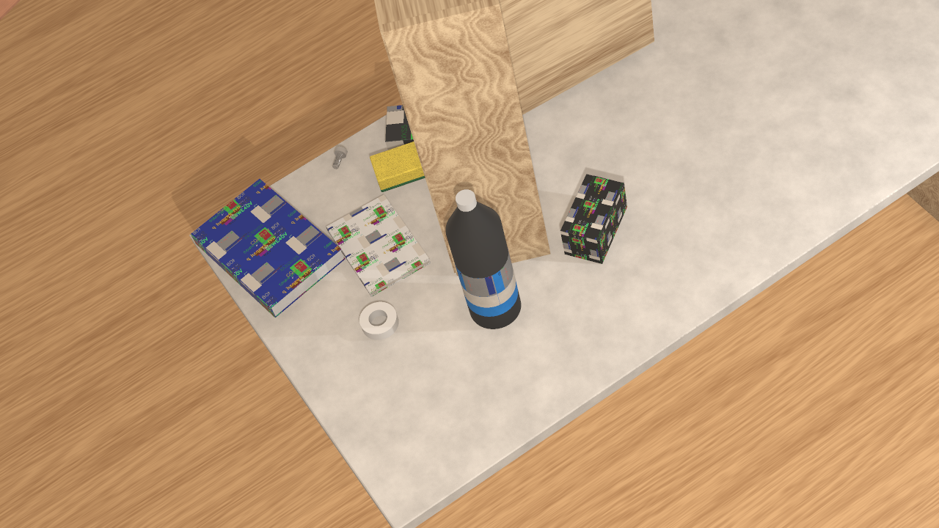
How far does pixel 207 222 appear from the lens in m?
2.615

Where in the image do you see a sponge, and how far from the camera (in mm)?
(397,166), 2612 mm

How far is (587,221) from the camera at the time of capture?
2.434 m

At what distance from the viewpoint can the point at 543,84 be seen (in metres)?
2.643

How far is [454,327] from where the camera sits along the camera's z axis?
8.020 feet

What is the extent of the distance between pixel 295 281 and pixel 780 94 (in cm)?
92.0

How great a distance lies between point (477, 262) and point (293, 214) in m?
0.469

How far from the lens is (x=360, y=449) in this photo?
7.690ft

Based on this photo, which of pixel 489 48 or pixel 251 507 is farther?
pixel 251 507

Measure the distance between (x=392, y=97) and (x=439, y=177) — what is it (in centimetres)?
133.5

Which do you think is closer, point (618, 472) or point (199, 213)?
point (618, 472)

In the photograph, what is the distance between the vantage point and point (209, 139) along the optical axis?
359.6 centimetres

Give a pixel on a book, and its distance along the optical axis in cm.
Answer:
[268,247], 256.2 cm

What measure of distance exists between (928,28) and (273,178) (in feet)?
5.143

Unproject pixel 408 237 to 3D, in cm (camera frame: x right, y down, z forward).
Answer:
(-10.5, -4.7, 255.0)

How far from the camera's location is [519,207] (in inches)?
93.51

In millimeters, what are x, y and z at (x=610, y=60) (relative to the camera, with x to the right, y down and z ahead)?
(260, -375, 2693)

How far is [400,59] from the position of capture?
2.050 meters
